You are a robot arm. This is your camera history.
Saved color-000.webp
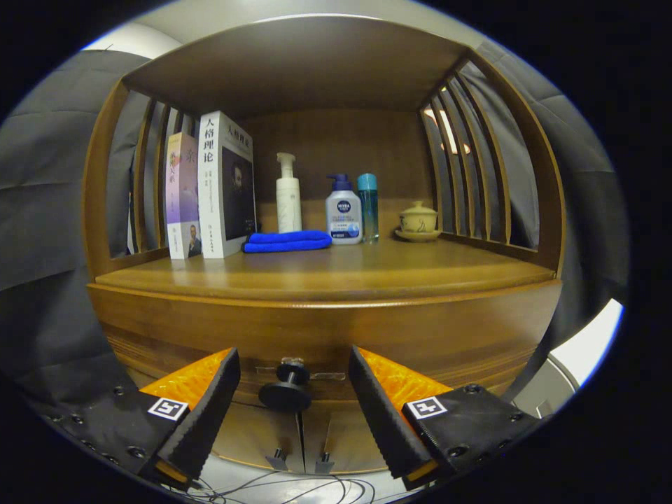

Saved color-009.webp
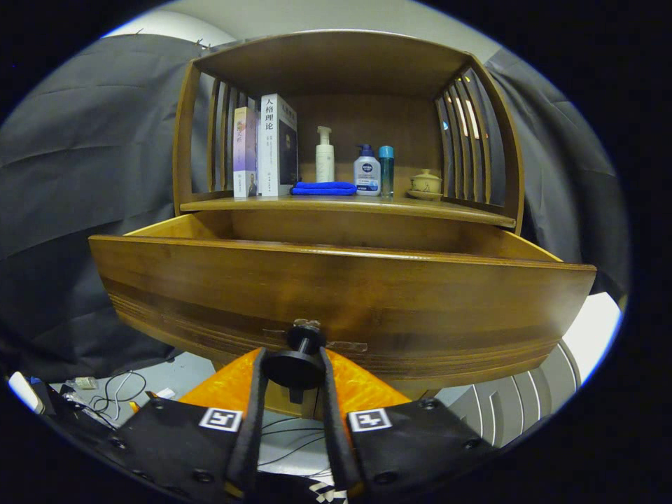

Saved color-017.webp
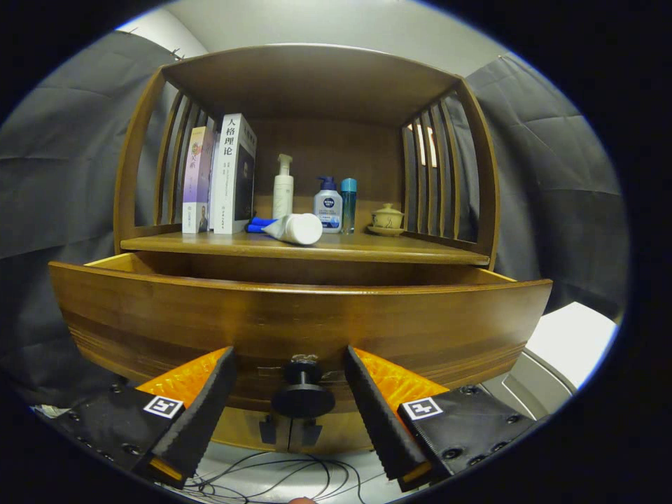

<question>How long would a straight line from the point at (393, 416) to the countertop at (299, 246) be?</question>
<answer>0.217 m.</answer>
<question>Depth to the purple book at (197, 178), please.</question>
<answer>0.332 m.</answer>
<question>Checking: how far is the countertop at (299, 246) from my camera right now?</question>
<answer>0.256 m.</answer>
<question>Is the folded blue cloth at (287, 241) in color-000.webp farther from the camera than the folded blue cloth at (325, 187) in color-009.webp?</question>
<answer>No.</answer>
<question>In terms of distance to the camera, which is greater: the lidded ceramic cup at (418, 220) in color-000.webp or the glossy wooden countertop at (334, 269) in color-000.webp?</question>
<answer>The lidded ceramic cup.</answer>
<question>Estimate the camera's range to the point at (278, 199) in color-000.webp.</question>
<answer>0.392 m.</answer>
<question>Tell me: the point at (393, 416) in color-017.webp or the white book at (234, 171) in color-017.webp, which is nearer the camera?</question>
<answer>The point at (393, 416) in color-017.webp.</answer>
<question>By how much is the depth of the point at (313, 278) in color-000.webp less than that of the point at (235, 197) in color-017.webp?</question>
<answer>0.174 m.</answer>
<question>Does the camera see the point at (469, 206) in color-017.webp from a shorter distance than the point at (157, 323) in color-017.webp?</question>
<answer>No.</answer>
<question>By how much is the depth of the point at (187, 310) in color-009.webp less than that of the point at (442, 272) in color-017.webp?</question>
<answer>0.201 m.</answer>
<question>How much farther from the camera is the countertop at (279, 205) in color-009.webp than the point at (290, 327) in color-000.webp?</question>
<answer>0.141 m.</answer>
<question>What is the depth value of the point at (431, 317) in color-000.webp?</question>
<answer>0.158 m.</answer>
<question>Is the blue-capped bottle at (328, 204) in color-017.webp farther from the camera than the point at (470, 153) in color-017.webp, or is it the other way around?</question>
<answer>The point at (470, 153) in color-017.webp.</answer>
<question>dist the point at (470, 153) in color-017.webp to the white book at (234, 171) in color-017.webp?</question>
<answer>1.258 m.</answer>
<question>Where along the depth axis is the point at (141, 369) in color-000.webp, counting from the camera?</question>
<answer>0.159 m.</answer>
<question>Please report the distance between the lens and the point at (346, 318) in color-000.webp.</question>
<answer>0.156 m.</answer>
